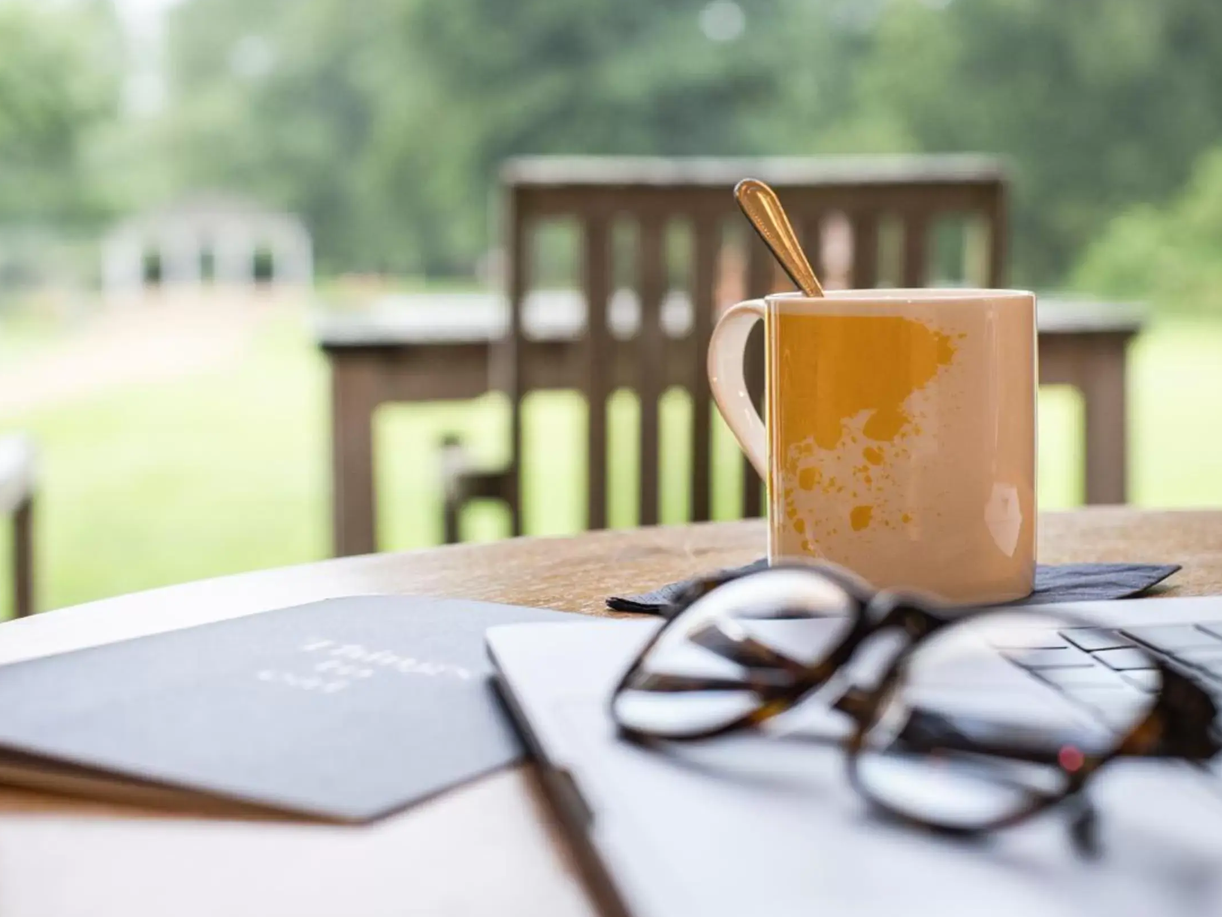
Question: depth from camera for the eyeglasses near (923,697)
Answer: 53.3 centimetres

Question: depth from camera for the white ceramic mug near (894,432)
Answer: 67.0 centimetres

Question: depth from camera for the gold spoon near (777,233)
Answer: 72.8 centimetres

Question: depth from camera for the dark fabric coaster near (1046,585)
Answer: 70.6 centimetres

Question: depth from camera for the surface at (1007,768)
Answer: 49.7 centimetres

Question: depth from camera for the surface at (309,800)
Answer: 51.2 centimetres

